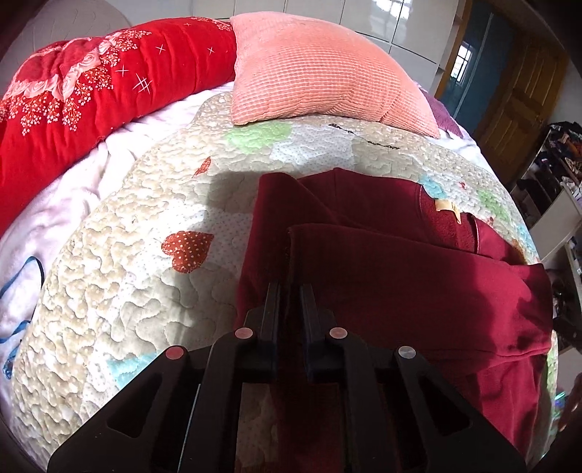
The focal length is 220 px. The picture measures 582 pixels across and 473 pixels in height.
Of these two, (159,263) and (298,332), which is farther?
(159,263)

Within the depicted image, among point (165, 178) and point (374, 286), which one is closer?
point (374, 286)

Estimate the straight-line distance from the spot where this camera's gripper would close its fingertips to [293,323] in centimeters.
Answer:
1.9

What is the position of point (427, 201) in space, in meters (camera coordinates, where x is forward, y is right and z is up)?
(0.234, 0.170, 0.046)

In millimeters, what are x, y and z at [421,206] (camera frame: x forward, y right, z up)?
(224, 154, 37)

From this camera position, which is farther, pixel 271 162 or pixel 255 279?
pixel 271 162

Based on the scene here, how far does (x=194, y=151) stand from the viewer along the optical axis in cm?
24.9

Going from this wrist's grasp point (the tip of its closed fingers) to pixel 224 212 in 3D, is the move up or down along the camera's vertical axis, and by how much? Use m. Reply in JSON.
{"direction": "up", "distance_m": 0.058}

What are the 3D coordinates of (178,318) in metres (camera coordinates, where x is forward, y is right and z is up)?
(0.138, -0.078, -0.056)

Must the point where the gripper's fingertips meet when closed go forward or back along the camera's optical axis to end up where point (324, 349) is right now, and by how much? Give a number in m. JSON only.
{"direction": "back", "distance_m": 0.060}

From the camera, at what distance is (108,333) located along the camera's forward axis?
117mm

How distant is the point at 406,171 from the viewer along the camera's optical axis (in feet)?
0.900

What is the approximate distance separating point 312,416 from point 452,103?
329.1cm

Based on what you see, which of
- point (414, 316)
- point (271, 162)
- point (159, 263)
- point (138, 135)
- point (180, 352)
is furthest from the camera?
point (138, 135)

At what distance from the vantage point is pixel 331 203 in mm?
195

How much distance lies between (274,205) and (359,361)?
12.3 cm

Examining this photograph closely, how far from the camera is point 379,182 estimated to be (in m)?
0.225

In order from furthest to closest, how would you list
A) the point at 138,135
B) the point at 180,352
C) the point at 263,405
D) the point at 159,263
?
1. the point at 138,135
2. the point at 159,263
3. the point at 263,405
4. the point at 180,352

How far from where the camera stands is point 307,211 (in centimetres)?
16.3

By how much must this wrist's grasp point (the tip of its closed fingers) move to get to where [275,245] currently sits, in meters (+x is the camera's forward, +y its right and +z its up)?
(0.013, -0.008, 0.030)

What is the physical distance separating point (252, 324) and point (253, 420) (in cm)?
8.1

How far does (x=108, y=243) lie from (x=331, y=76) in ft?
1.130

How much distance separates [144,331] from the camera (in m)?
0.127

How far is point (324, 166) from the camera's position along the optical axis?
255mm

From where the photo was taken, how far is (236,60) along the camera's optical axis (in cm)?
28.7

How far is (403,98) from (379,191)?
242 mm
